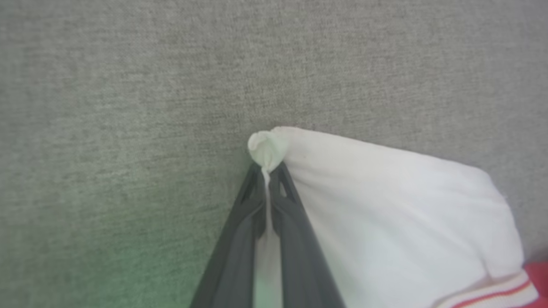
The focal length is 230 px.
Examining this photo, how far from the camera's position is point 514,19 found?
112mm

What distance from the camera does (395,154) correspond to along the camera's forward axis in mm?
100

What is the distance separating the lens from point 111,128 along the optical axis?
80mm

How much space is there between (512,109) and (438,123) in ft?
0.167

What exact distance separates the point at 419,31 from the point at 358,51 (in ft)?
0.112

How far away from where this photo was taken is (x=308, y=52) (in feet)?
0.298

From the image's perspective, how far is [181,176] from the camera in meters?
0.084

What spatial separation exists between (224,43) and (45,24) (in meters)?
0.061

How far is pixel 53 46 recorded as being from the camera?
0.076m

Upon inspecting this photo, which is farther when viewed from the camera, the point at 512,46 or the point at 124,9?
the point at 512,46

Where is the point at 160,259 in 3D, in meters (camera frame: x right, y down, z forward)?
(-0.041, 0.038, 0.084)

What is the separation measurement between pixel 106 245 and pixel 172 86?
0.199 feet

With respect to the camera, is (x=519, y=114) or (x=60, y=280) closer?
(x=60, y=280)

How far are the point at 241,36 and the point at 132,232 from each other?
0.082 m

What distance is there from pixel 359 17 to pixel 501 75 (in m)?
0.084

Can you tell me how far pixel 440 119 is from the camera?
0.336ft

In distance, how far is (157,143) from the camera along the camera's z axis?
0.269 feet

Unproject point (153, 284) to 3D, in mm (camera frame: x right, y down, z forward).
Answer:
(-44, 48, 84)

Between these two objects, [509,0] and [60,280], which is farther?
[509,0]

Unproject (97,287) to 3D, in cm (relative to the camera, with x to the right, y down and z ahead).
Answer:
(-6.2, 4.7, 8.1)

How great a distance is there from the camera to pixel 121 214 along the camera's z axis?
8.1 cm
